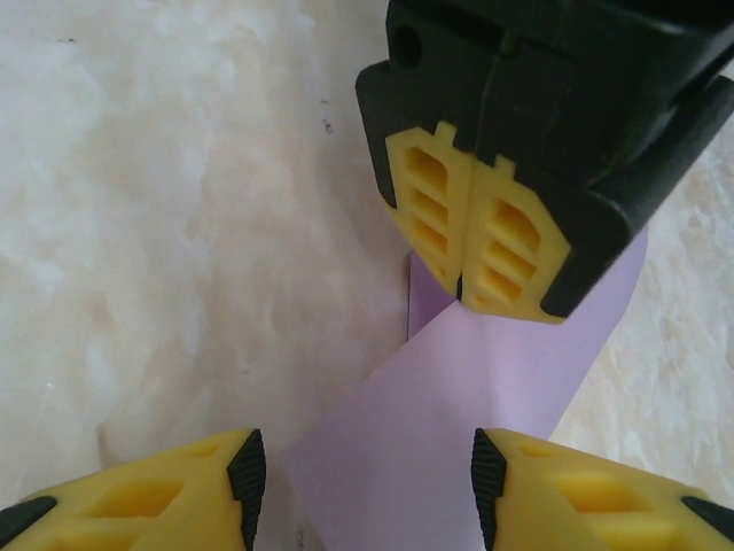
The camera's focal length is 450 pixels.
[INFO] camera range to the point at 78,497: 6.4 cm.
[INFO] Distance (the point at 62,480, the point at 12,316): 4.0 cm.
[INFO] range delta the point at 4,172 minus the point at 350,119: -6.3 cm.
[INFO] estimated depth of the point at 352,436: 11.2 cm.
